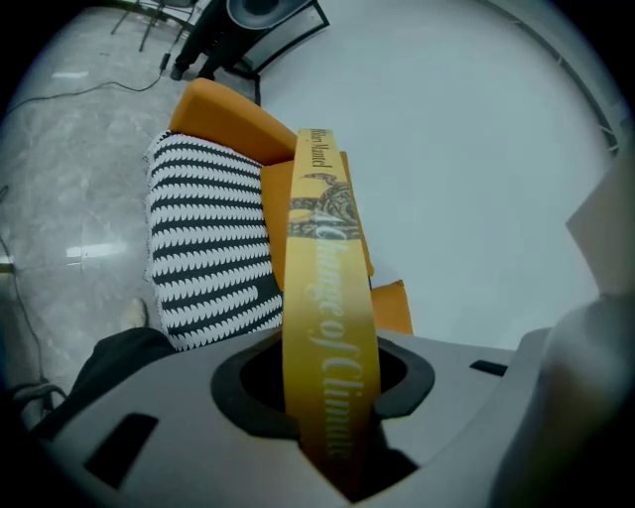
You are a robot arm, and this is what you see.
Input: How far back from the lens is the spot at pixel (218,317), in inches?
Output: 13.0 in
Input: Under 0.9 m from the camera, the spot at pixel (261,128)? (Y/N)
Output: Y
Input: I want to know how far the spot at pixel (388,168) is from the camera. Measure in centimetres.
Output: 57.2 cm
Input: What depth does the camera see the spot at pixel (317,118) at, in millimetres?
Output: 693 mm
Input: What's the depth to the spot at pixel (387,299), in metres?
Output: 0.529 m
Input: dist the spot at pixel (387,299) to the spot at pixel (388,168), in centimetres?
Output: 55.2 cm
